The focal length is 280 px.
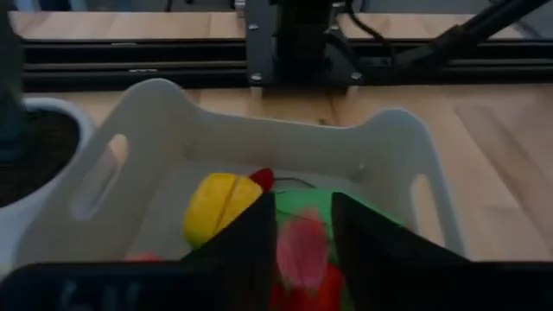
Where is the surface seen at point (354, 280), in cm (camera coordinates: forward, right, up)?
(8.3, 2.3, -3.6)

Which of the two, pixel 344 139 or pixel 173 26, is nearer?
pixel 344 139

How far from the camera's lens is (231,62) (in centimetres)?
33.1

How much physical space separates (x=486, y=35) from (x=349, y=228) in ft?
1.050

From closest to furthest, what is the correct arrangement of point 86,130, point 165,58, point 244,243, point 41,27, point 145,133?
point 244,243 → point 86,130 → point 145,133 → point 165,58 → point 41,27

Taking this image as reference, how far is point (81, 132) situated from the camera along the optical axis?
0.170 metres

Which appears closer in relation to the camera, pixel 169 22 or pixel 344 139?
pixel 344 139

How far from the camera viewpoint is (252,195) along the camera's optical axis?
0.185 meters

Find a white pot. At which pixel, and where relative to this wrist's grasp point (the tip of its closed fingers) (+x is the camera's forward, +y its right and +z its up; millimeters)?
(34, 155), offset (49, -149, 21)

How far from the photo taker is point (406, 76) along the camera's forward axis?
13.12 inches

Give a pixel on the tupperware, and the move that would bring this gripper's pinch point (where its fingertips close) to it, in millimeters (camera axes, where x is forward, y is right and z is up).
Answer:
(285, 130), offset (103, -5, 41)

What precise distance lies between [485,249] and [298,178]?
0.154 meters

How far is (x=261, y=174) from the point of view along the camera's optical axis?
222mm

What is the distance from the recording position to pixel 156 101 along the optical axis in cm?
19.6

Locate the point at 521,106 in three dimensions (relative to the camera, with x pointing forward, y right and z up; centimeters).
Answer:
(32.7, 28.7, 6.1)

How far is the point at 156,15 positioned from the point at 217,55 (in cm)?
16.0

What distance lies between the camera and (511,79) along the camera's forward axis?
14.07 inches

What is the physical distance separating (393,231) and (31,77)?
393 mm

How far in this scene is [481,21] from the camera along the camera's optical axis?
288 mm
